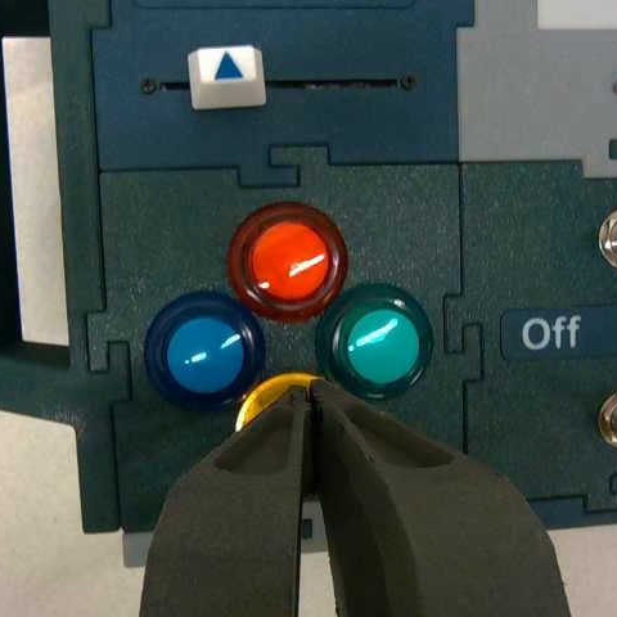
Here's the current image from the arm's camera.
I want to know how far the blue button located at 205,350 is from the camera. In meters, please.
I'd say 0.145 meters.
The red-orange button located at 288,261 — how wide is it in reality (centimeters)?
That'd be about 3.2 centimeters.
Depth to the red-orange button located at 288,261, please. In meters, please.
0.145 meters, roughly.
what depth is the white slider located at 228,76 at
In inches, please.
Its depth is about 5.3 inches.
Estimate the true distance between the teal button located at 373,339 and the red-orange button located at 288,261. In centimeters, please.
Around 3.1 centimeters.
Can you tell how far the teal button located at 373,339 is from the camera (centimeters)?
It's 14.9 centimeters away.
